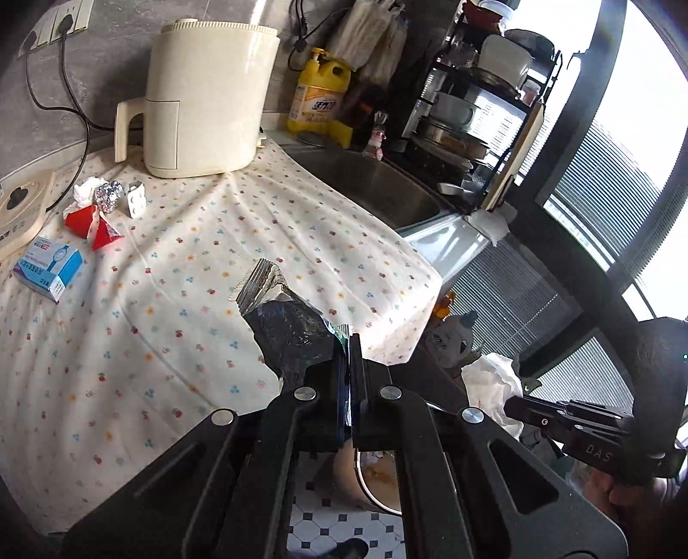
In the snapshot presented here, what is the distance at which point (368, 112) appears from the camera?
68.4cm

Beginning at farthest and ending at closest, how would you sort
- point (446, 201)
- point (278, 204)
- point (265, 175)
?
point (446, 201) > point (265, 175) > point (278, 204)

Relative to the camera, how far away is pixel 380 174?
66.7 cm

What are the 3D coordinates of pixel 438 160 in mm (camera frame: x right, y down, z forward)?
(243, -297, 605)

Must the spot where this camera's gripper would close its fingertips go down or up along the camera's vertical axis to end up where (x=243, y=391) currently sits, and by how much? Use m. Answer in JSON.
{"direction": "down", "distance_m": 0.057}

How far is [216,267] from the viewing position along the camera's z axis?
0.850ft

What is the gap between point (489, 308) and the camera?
857 millimetres

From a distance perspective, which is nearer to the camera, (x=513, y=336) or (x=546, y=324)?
(x=546, y=324)

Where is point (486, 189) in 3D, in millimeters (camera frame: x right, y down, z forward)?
(331, -200, 526)

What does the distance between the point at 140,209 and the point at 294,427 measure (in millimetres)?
355

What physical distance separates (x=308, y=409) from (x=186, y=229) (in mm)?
290

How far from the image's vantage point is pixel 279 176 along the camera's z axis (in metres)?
0.419

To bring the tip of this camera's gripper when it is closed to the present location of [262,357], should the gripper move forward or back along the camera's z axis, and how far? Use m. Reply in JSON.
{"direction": "forward", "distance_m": 0.081}

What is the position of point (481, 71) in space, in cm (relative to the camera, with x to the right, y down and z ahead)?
(34.4, -51.2, 44.6)

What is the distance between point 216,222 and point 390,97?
65.6 centimetres

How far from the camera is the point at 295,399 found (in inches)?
2.92

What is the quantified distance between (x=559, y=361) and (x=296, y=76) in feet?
4.029

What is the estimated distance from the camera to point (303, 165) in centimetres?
59.8

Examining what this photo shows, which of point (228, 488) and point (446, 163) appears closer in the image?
point (228, 488)

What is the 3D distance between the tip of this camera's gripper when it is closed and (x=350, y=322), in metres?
0.137

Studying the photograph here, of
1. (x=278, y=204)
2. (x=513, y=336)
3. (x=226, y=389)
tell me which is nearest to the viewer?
(x=226, y=389)

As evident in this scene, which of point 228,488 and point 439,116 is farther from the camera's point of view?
point 439,116

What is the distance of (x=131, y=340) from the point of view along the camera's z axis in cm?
17.3

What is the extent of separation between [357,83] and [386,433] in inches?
32.11

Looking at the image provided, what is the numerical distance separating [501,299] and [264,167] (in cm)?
84.4

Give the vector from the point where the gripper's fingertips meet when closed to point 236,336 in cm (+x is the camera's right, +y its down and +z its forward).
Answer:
(-9.5, 1.9, 8.6)

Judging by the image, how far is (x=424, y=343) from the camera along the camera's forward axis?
0.984 m
